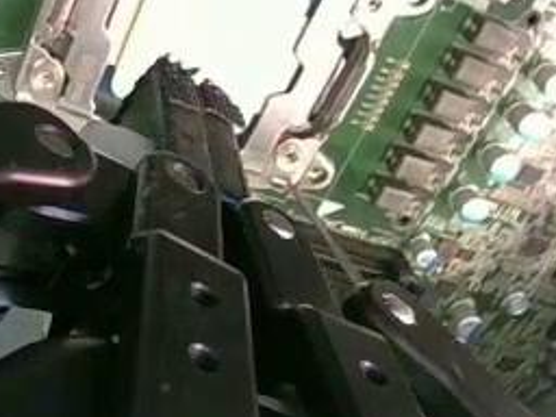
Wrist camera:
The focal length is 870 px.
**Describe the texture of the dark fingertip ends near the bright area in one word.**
Rough

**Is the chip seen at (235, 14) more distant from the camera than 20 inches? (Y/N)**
N

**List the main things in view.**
Black gripper fingers, screws, circuit board, capacitors, metal bracket

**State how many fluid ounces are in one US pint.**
16 US fluid ounces

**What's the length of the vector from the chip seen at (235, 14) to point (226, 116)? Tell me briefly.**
approx 2.4 inches

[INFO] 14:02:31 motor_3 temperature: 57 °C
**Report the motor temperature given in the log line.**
The motor temperature is 57 °C.

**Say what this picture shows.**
Black jointed gripper fingers reach over a green circuit board with a bright metal-framed area and rows of electronic components.

